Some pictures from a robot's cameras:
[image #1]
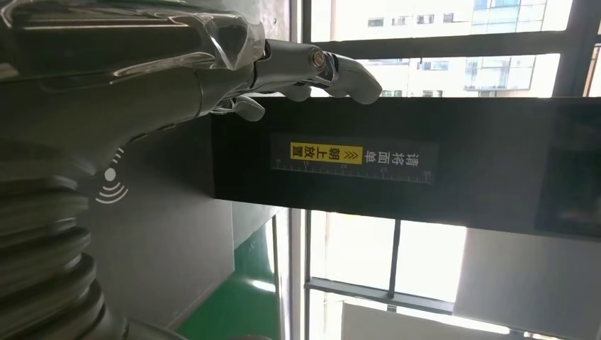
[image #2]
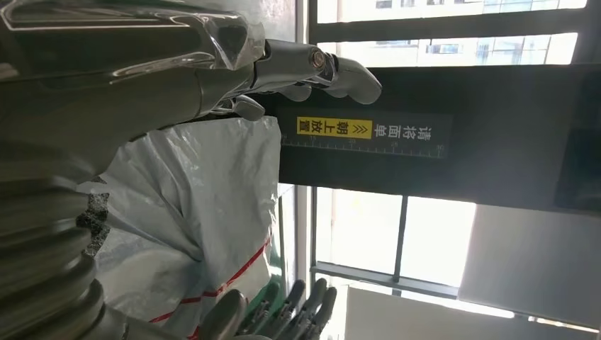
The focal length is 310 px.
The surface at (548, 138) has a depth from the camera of 257 millimeters.
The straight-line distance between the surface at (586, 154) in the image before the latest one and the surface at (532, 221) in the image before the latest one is 72 millimeters.
